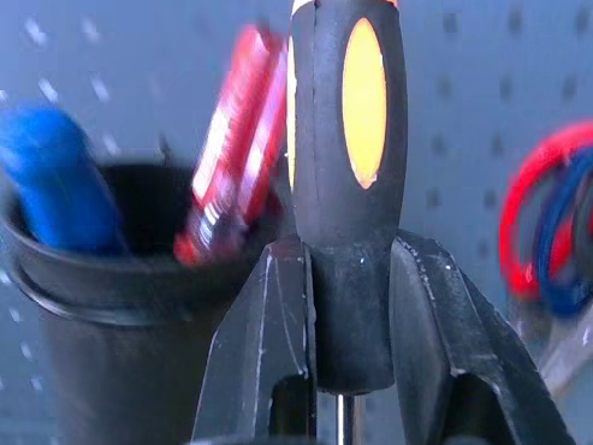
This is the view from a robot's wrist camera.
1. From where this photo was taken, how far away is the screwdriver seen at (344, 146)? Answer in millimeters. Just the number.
92
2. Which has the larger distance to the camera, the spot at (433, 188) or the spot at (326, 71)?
spot at (433, 188)
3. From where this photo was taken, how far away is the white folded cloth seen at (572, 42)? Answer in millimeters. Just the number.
Not in frame
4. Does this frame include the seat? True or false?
False
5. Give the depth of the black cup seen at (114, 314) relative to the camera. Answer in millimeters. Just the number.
126
